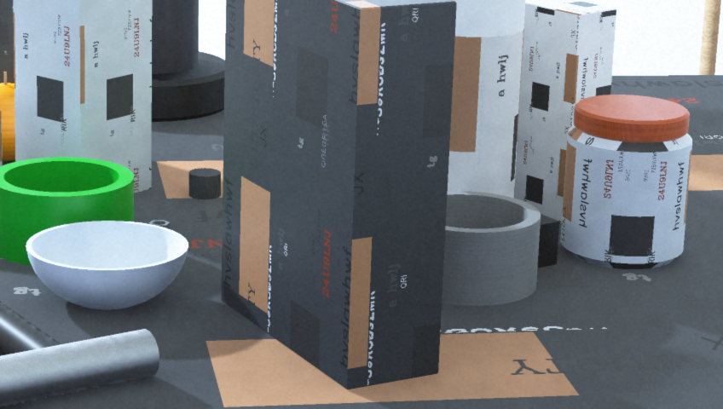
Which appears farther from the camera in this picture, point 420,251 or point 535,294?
point 535,294

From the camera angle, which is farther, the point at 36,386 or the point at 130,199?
the point at 130,199

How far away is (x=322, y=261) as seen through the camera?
43.14 inches

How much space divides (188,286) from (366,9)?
28.9cm

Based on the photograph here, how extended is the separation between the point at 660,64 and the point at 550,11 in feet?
8.079

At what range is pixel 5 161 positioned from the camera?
1.512m

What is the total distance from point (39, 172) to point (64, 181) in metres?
0.018

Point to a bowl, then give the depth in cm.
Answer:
(107, 253), 125.3 cm

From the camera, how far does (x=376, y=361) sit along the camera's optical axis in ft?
3.584

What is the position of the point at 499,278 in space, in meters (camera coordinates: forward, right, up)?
(1.229, 0.086, -0.046)

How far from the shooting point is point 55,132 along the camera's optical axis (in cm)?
139.6

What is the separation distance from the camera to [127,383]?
42.74 inches

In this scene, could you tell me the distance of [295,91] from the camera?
1.102m

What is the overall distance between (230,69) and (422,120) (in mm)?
159

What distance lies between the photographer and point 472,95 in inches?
51.00

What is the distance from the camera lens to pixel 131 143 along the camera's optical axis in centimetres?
142.6

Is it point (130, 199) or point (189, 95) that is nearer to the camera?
point (130, 199)

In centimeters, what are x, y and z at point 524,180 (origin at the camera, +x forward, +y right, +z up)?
(142.3, 11.8, 1.8)
